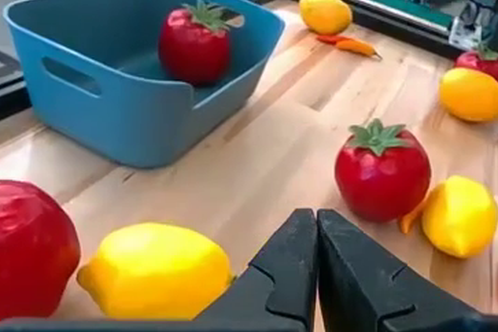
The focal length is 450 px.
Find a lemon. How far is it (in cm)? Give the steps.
Pixel: (155, 275)
Edge pixels: (78, 270), (229, 270)
Size in pixels = 229 - 78 = 151 px
Physical size: about 7.1 cm
Depth = focal length * physical size / size in pixels = 450 * 7.1 / 151 = 21.2 cm
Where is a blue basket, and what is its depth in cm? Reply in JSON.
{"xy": [106, 96], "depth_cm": 27.4}
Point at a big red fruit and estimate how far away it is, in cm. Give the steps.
Pixel: (195, 36)
Edge pixels: (159, 42), (228, 42)
Size in pixels = 228 - 159 = 69 px
Physical size: about 6.1 cm
Depth = focal length * physical size / size in pixels = 450 * 6.1 / 69 = 39.8 cm
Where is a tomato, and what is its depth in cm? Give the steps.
Pixel: (383, 166)
Edge pixels: (368, 125), (397, 219)
Size in pixels = sqrt((397 - 368)^2 + (219 - 125)^2) = 98 px
Physical size: about 7.0 cm
Depth = focal length * physical size / size in pixels = 450 * 7.0 / 98 = 32.1 cm
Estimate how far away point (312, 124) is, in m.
0.429
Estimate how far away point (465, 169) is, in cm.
42.6
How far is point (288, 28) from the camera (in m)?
0.635
